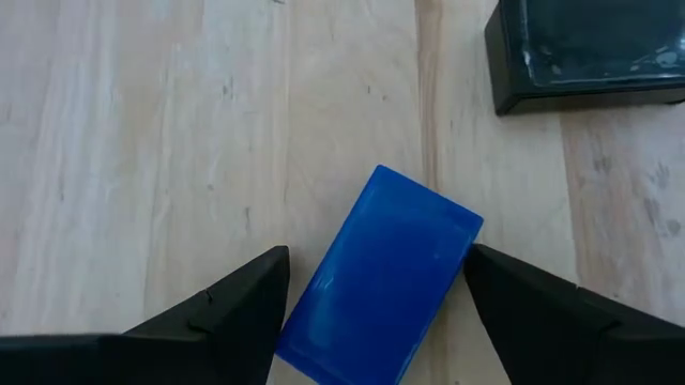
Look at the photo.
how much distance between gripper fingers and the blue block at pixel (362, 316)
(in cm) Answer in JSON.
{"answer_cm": 2.3}
